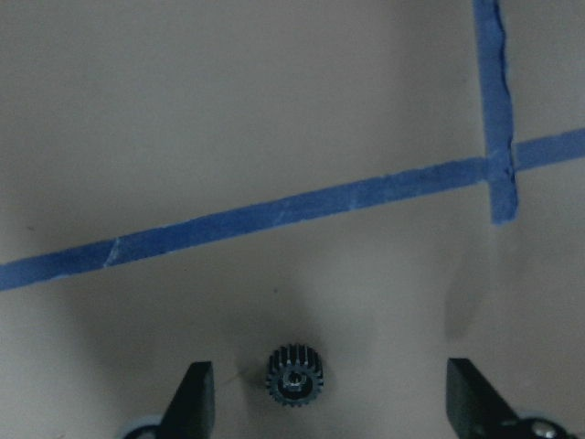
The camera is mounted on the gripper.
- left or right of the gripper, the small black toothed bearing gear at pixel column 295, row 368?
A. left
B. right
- A. left
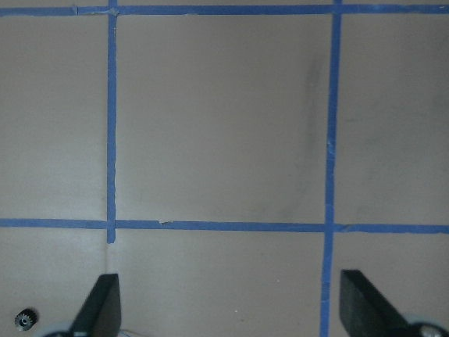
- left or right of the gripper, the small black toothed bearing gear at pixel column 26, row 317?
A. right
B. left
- B. left
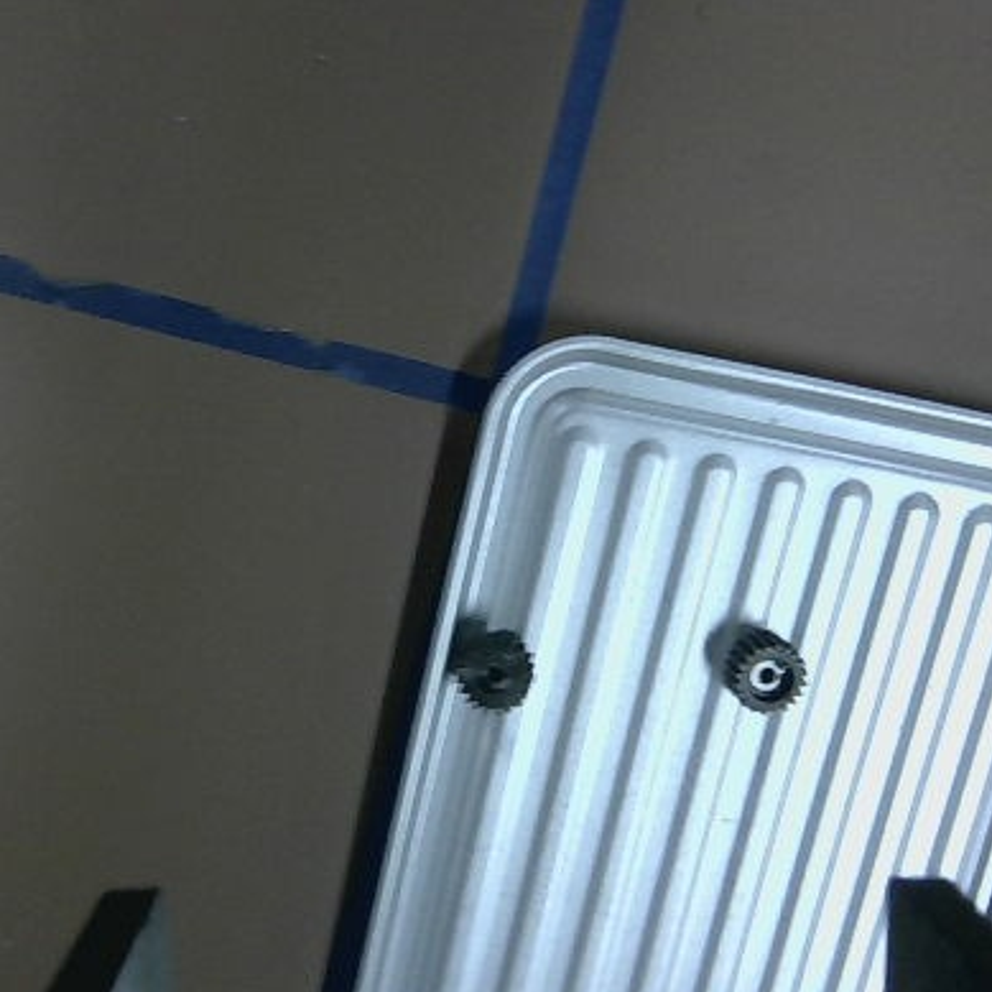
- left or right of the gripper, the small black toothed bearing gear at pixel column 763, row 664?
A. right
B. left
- A. right
